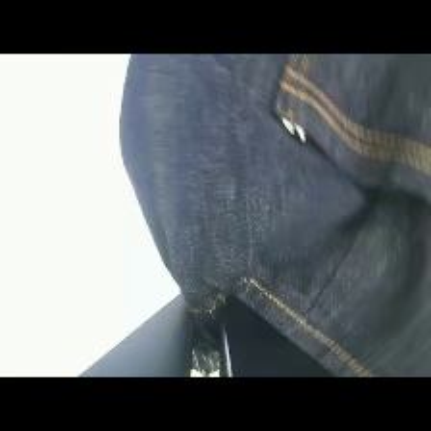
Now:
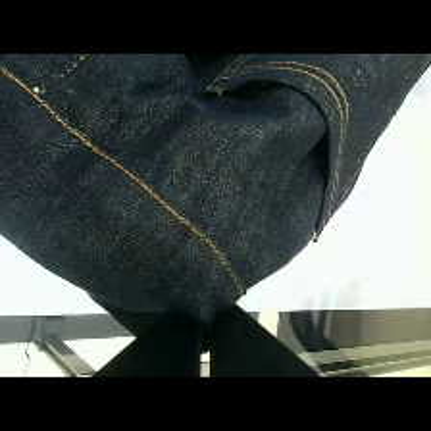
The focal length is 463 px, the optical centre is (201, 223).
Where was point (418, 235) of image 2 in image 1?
out of view
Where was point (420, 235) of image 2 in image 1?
out of view
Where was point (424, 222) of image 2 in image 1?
out of view
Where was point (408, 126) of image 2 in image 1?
out of view
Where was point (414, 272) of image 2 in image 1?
out of view
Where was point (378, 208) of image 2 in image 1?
out of view
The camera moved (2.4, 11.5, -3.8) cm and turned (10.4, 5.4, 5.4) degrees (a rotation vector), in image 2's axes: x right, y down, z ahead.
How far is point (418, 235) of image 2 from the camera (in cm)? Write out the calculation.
Match in image 1: out of view, so can't triangulate
Depth by eye ≈ 44.5 cm
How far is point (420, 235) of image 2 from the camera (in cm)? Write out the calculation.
Match in image 1: out of view, so can't triangulate
Depth by eye ≈ 44.8 cm
